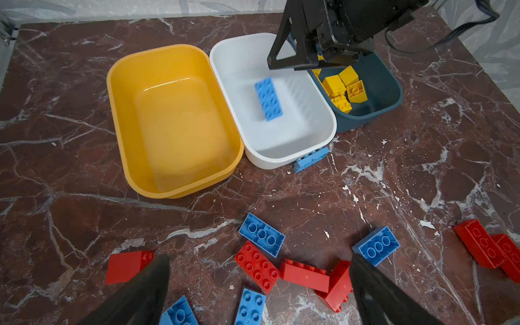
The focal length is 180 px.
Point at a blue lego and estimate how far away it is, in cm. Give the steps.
Location: (268, 238)
Endpoints: (256, 244), (268, 225)
Span in pixels = sqrt((268 - 256)**2 + (244 - 225)**2) = 22 px
Actual span ~ 3.3 cm
Distance from the camera = focal length * actual span / span in pixels = 180 * 3.3 / 22 = 27.0 cm
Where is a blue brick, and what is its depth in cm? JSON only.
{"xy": [264, 87], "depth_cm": 31.6}
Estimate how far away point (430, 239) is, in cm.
31.6
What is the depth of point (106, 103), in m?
0.34
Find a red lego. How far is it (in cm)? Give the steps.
Location: (250, 259)
Endpoints: (241, 249), (274, 284)
Span in pixels = sqrt((274 - 241)**2 + (284 - 249)**2) = 48 px
Actual span ~ 6.4 cm
Distance from the camera = focal length * actual span / span in pixels = 180 * 6.4 / 48 = 24.0 cm
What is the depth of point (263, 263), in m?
0.25
